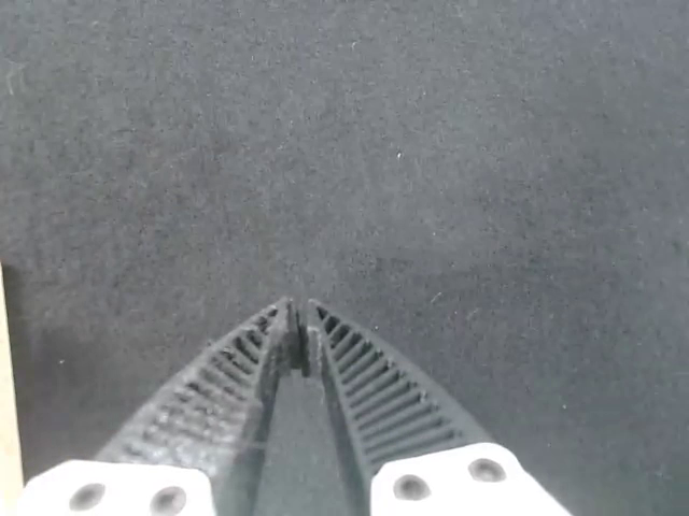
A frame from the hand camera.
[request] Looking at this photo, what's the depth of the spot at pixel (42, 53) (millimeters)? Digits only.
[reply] 184
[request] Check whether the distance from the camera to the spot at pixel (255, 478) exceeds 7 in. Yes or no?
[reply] No
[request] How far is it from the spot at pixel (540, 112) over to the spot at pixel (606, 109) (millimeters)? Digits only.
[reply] 24
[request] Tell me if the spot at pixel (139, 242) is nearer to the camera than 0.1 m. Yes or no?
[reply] No
